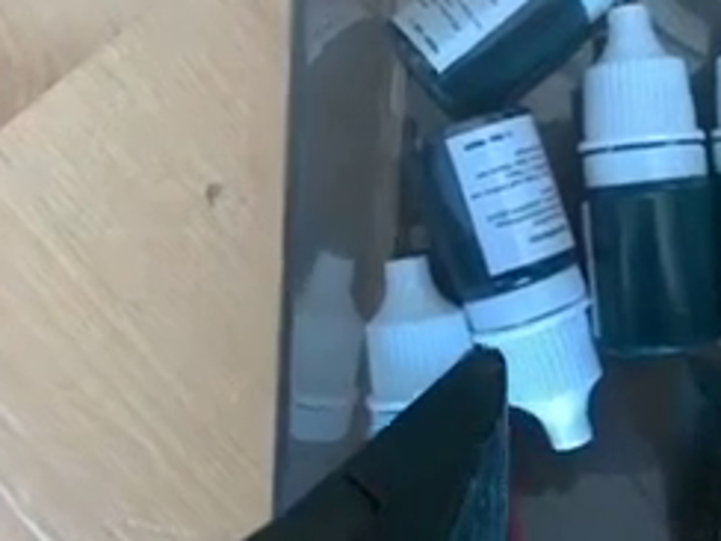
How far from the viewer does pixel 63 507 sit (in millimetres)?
160

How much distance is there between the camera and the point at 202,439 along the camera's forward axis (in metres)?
0.157

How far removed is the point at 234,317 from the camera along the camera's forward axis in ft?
0.507

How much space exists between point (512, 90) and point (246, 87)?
4.3 cm

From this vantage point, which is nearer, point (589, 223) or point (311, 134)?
point (589, 223)

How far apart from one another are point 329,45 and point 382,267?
3.5 cm

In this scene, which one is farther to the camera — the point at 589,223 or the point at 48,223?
the point at 48,223

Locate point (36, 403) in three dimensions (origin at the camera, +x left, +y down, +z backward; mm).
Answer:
(49, 20, -159)

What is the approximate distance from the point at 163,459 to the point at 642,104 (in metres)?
0.091

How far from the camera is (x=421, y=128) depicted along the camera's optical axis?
14.4 cm

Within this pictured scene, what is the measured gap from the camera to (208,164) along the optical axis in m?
0.153

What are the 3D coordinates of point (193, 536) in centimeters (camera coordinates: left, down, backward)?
(2.5, 4.2, -15.8)

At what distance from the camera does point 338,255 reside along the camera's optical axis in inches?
5.94

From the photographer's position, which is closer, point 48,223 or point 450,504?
point 450,504

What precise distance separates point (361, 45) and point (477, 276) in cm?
4.2

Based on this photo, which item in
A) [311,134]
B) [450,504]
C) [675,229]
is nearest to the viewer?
[450,504]

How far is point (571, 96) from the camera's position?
138mm

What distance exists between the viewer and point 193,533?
0.519ft

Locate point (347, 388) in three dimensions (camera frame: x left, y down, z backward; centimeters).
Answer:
(0.2, 1.8, -15.3)

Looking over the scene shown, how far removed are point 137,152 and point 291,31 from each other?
3.0 centimetres

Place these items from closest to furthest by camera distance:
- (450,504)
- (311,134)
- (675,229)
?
(450,504)
(675,229)
(311,134)

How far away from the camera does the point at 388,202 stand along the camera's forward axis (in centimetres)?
14.7

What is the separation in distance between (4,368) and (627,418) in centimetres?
9.6
